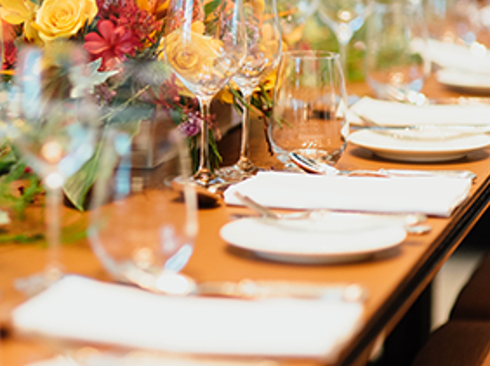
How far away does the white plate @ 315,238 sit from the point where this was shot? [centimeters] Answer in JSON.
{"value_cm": 137.5}
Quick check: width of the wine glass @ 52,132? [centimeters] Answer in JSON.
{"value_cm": 7.3}
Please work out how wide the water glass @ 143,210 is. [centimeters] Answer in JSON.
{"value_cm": 8.1}
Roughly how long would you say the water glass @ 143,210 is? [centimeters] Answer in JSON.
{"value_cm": 11.9}
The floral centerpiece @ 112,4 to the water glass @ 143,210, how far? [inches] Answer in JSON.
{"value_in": 17.8}
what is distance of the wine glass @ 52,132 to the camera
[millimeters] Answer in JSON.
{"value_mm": 1334}
